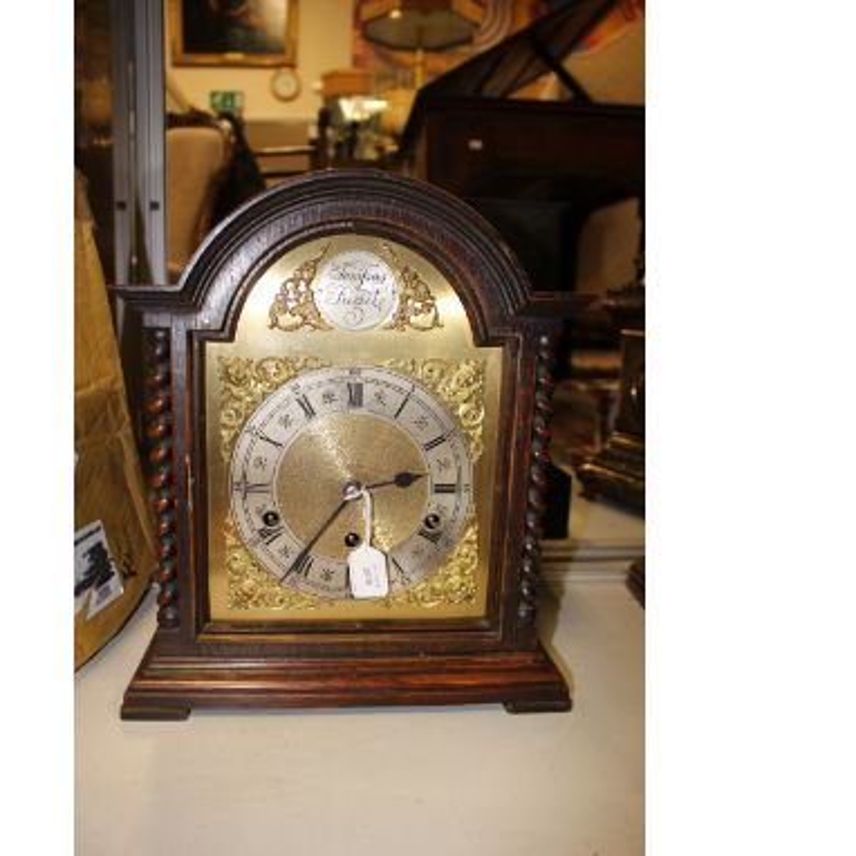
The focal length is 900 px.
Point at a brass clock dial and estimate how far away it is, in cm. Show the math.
Location: (341, 462)
Endpoints: (231, 500), (469, 456)
Apparent size = sqrt((469 - 231)^2 + (500 - 456)^2) = 242 px
True size ≈ 16.7 cm
Distance from the camera = focal length * true size / apparent size = 900 * 16.7 / 242 = 62.1 cm
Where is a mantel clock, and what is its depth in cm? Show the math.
Location: (348, 458)
Endpoints: (335, 704), (361, 171)
Apparent size = sqrt((361 - 335)^2 + (704 - 171)^2) = 534 px
True size ≈ 36.7 cm
Distance from the camera = focal length * true size / apparent size = 900 * 36.7 / 534 = 61.9 cm
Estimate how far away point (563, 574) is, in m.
0.864
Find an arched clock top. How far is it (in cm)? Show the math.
Location: (357, 216)
Endpoints: (124, 292), (572, 296)
Apparent size = sqrt((572 - 124)^2 + (296 - 292)^2) = 448 px
True size ≈ 29.4 cm
Distance from the camera = focal length * true size / apparent size = 900 * 29.4 / 448 = 59.1 cm
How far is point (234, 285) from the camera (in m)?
0.593
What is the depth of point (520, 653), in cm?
63.6
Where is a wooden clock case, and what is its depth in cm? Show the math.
Location: (180, 471)
Endpoints: (337, 704), (359, 171)
Apparent size = sqrt((359 - 337)^2 + (704 - 171)^2) = 533 px
True size ≈ 36.3 cm
Distance from the camera = focal length * true size / apparent size = 900 * 36.3 / 533 = 61.3 cm
